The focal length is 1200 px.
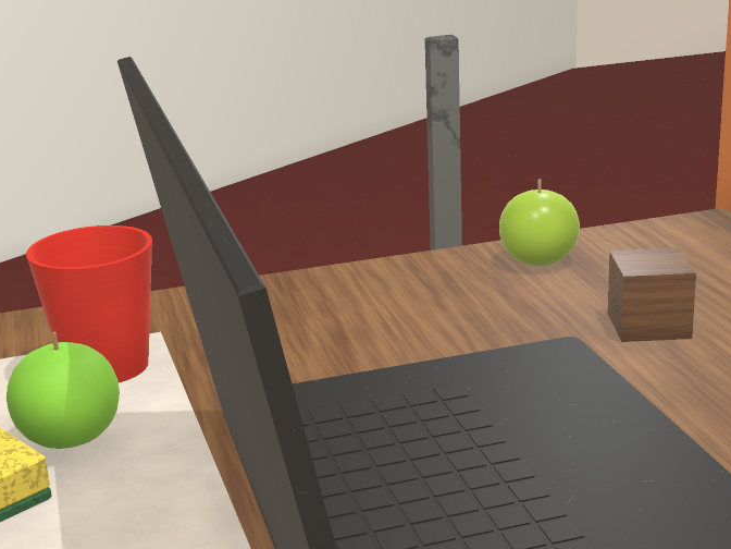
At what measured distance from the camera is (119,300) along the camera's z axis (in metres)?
0.738

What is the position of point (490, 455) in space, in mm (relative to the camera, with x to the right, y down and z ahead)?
(66, 96, 636)

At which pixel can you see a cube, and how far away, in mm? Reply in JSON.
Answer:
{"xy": [651, 294], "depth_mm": 775}

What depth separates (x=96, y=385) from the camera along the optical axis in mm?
668

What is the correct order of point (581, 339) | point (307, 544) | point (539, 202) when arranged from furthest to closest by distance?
point (539, 202) > point (581, 339) > point (307, 544)

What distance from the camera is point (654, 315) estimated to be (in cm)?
78.0

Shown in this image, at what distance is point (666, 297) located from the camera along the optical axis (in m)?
0.776

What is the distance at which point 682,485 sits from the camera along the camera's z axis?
1.978 ft

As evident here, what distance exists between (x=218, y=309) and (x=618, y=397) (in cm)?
32.9

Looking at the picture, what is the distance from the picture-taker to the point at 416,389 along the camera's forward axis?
2.336ft

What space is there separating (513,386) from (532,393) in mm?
14

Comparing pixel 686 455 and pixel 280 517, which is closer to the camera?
pixel 280 517

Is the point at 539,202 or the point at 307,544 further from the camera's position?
the point at 539,202

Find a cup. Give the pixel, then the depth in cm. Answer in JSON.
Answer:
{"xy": [98, 292], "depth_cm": 72.9}

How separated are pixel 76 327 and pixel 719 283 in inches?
17.86

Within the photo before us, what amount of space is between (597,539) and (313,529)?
0.243 meters

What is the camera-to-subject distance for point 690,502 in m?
0.588

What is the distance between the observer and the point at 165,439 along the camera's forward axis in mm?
693

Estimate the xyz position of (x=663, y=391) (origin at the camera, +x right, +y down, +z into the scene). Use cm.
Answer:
(17.8, 7.0, 72.1)
